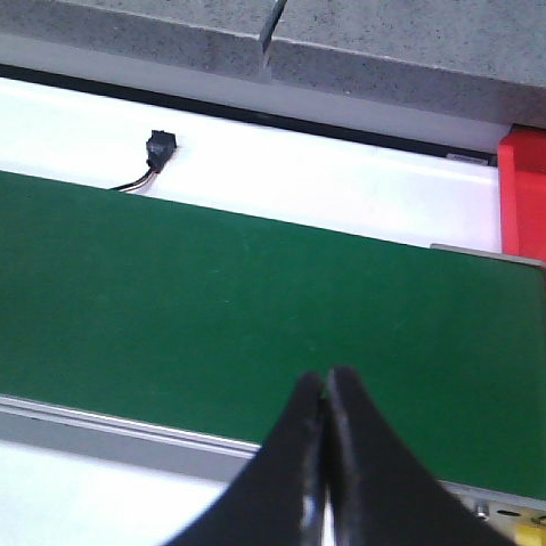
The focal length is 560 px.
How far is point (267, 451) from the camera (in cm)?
8.1
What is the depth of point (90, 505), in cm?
32.4
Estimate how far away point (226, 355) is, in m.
0.310
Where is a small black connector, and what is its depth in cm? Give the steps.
Pixel: (161, 145)
Endpoints: (150, 167), (167, 132)
Apparent size = √((167 - 150)² + (167 - 132)²) = 39 px
Real size ≈ 3.6 cm
Depth = focal length × real size / apparent size = 560 × 3.6 / 39 = 51.7 cm
